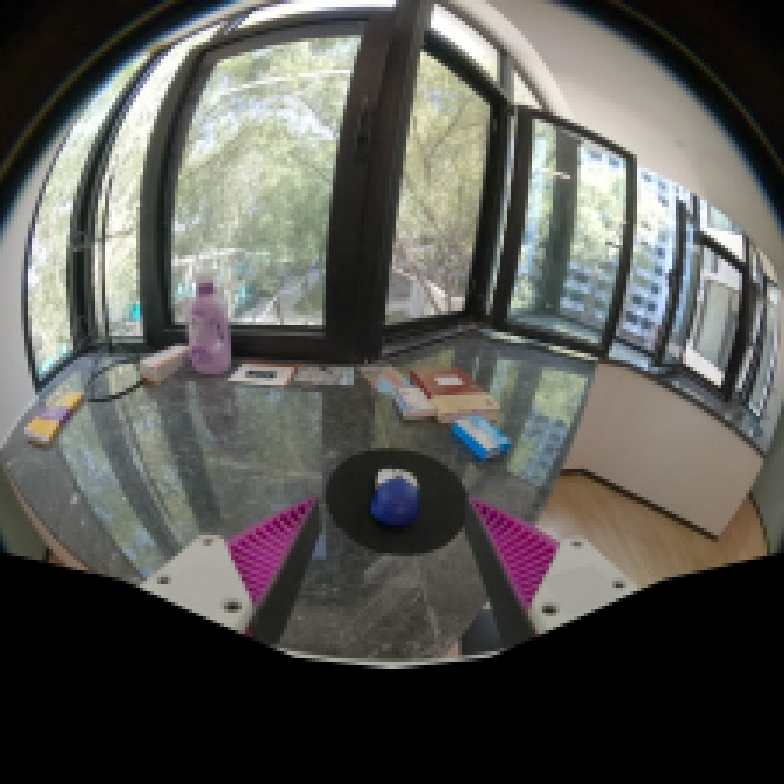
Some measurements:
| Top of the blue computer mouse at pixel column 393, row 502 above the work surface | 1.9 inches |
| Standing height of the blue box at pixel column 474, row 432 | 1.1 inches |
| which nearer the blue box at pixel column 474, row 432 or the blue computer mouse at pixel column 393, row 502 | the blue computer mouse |
